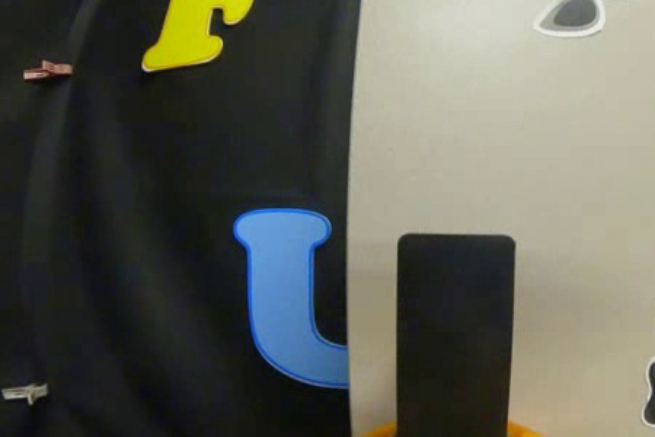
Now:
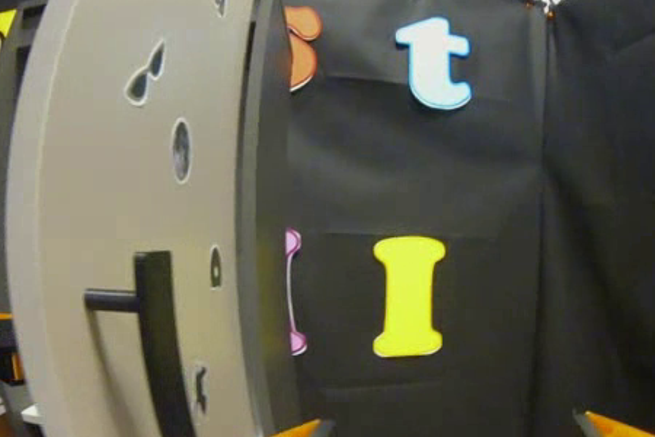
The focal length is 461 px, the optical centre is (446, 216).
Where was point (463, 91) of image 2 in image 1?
out of view
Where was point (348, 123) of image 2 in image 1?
out of view
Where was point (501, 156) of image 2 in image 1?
out of view
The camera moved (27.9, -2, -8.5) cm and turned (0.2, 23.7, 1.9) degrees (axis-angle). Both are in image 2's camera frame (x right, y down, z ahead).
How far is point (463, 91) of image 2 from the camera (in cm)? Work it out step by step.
Same point in image 1: out of view, so can't triangulate
Depth by eye: about 102.9 cm
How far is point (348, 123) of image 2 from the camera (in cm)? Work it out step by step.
Same point in image 1: out of view, so can't triangulate
Depth by eye: about 92.9 cm
